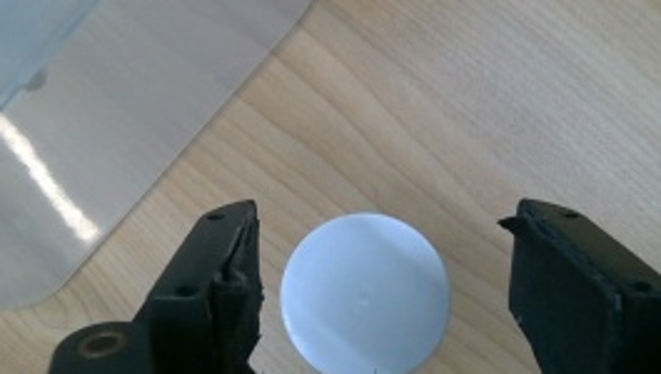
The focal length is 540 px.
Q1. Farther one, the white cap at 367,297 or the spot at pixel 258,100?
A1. The spot at pixel 258,100.

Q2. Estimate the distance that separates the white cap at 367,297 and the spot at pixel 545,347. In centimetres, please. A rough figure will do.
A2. About 5 centimeters.

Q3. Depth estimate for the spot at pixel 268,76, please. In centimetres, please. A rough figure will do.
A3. About 19 centimeters.

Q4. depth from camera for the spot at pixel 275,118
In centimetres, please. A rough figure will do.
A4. About 19 centimeters.

